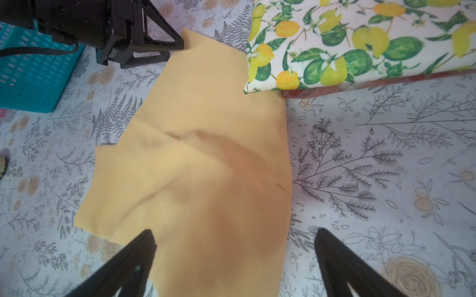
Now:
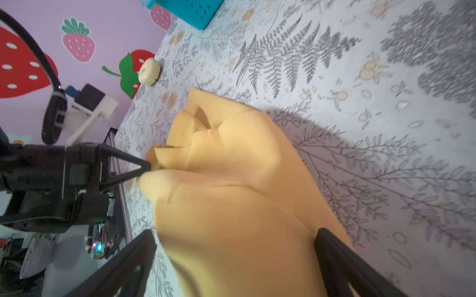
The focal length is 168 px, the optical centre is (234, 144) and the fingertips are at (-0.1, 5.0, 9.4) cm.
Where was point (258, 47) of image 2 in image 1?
[104, 117]
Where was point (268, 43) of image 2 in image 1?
[110, 113]
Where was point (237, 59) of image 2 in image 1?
[91, 128]
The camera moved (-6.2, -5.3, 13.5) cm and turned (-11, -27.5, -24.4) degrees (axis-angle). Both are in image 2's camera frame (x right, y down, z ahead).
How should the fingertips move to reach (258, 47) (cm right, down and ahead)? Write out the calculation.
Match in image 1: (104, 117)
Lens distortion: small
Corrected for the turn = (104, 117) rotated by (11, 27.5, 24.4) degrees = (222, 61)
Shift in x = 222 - 258 = -36 px
Pixels from centre = 222 - 234 = -12 px
Depth = (focal length * move right - pixels from centre * move ahead) / shift = (168 * (-6.2) - (-12) * 13.5) / (-36) = (-1041.6 - (-162)) / (-36) = -879.6 / (-36) = 24.4 cm
Right of the camera ~ 3.5 cm
Down from the camera ~ -13.3 cm
Offset = (right, down, depth) - fingertips = (3.5, -13.3, 24.4) - (-0.1, 5.0, 9.4) = (3.6, -18.3, 15.0) cm
Between the fingers? no
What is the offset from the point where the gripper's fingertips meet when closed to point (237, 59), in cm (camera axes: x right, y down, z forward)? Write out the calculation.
Match in image 1: (91, 128)
Lens distortion: small, but non-square pixels can throw off triangulation
Depth by eye ~ 25.9 cm
Right of the camera ~ 0.4 cm
Down from the camera ~ -12.4 cm
Offset = (right, down, depth) - fingertips = (0.4, -12.4, 25.9) - (-0.1, 5.0, 9.4) = (0.5, -17.4, 16.5) cm
Between the fingers? no
